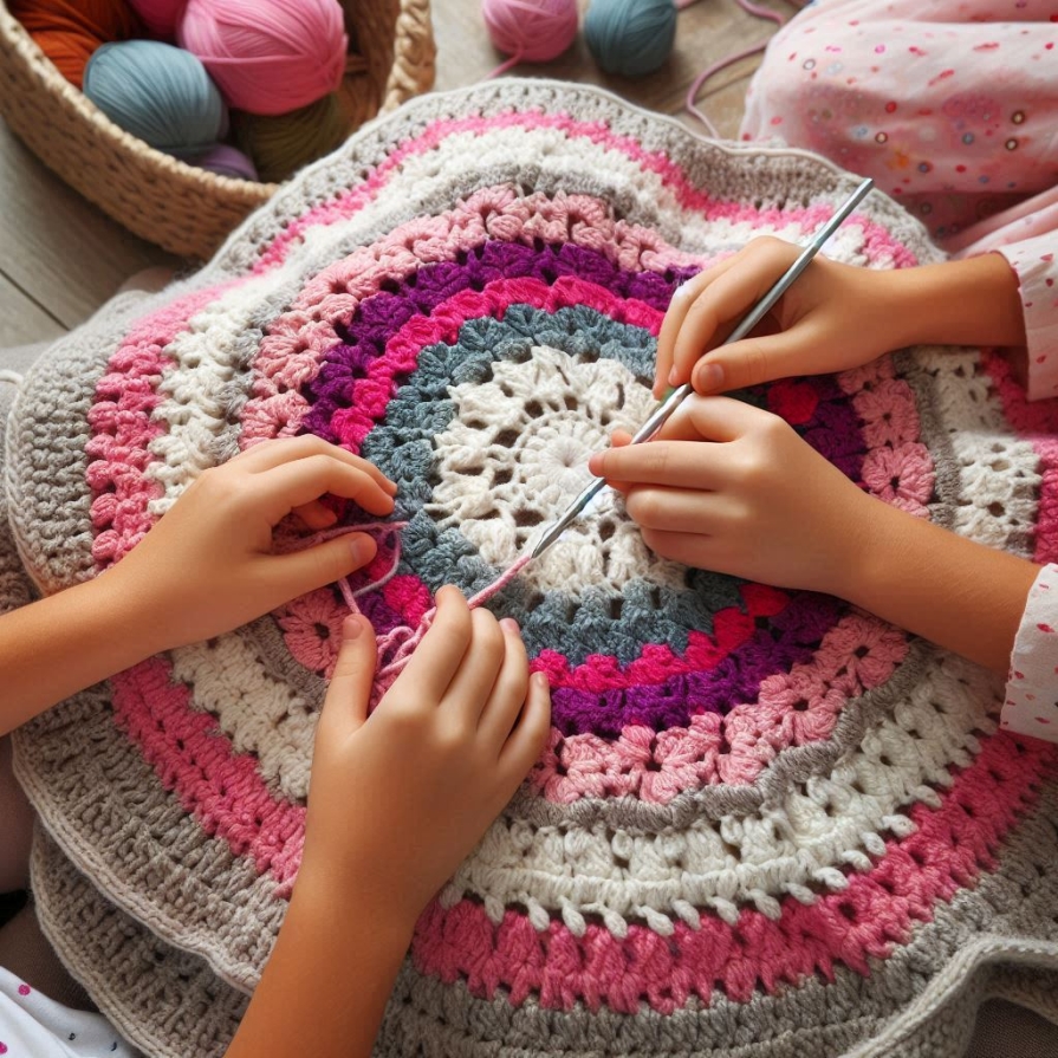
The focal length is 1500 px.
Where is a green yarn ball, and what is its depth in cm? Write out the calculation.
Pixel: (291, 136)
Edges: (240, 149), (350, 122)
Size in the image = √((350 - 240)² + (149 - 122)²) = 113 px
True size ≈ 6.5 cm
Distance from the camera = focal length · true size / size in the image = 1500 · 6.5 / 113 = 86.3 cm
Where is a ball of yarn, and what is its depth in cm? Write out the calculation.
Pixel: (157, 95)
Edges: (91, 58), (224, 134)
Size in the image = √((224 - 91)² + (134 - 58)²) = 153 px
True size ≈ 8.1 cm
Distance from the camera = focal length · true size / size in the image = 1500 · 8.1 / 153 = 79.4 cm
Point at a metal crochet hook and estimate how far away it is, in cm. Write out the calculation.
Pixel: (734, 336)
Edges: (532, 556), (872, 183)
Size in the image = √((872 - 532)² + (556 - 183)²) = 505 px
True size ≈ 21.9 cm
Distance from the camera = focal length · true size / size in the image = 1500 · 21.9 / 505 = 65.0 cm
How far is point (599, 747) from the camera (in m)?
0.621
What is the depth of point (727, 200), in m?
0.745
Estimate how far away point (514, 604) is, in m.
0.645
